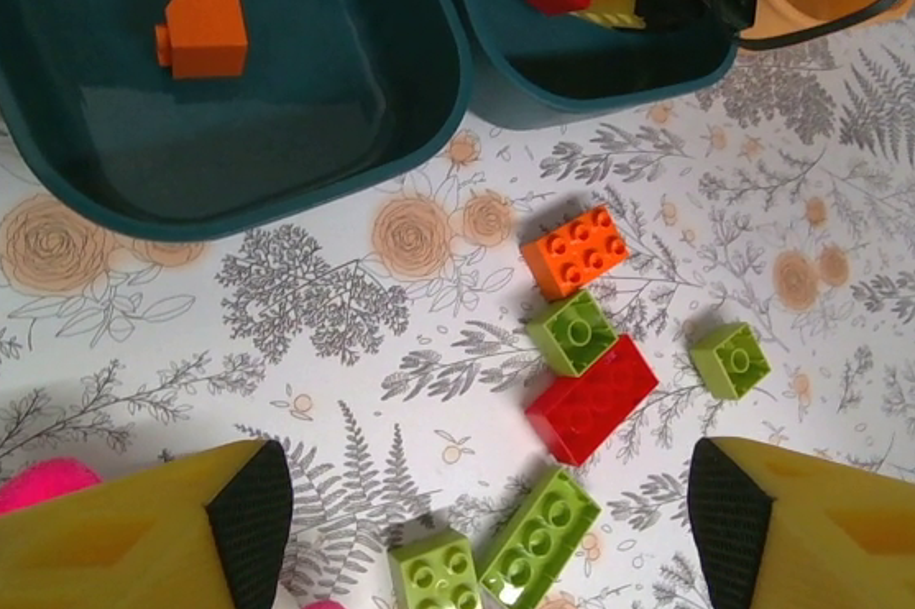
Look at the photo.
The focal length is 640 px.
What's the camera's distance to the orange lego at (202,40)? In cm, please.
25.3cm
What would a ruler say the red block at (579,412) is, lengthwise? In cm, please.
6.5cm
